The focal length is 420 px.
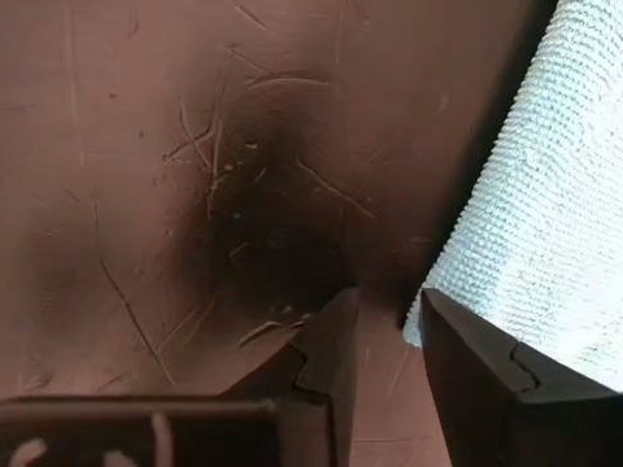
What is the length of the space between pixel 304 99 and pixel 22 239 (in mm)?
62

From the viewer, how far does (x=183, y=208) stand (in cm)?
9.1

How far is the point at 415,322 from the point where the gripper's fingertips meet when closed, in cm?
0.7

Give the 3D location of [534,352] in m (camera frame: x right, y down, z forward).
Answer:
(0.038, 0.020, 0.067)

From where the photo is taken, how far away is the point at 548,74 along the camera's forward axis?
0.094 meters

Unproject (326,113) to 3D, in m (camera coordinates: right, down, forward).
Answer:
(0.003, -0.026, 0.091)

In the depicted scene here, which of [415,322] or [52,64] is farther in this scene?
[415,322]

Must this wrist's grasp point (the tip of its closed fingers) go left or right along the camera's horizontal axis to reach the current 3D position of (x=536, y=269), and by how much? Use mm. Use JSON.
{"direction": "right", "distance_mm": 37}

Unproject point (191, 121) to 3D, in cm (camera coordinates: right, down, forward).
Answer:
(-2.4, -2.2, 8.7)

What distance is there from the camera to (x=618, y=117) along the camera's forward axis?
0.318 feet

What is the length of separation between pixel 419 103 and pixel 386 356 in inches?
2.53

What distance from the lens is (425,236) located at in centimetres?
10.3

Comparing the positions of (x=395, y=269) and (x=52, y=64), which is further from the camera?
(x=395, y=269)

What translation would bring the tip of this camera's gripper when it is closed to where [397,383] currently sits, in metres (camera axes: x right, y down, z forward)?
(0.003, 0.020, 0.004)

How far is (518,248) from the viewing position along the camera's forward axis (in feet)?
0.332

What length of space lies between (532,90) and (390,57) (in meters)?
0.036

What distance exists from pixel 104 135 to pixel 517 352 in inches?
3.38

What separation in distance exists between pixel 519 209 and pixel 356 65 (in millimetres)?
52

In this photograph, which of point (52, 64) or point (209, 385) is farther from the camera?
point (209, 385)

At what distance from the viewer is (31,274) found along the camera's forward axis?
8.9 centimetres

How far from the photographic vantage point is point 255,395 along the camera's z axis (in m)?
0.058

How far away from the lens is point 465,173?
100mm

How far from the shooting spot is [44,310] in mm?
92

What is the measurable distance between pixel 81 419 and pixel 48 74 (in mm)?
69
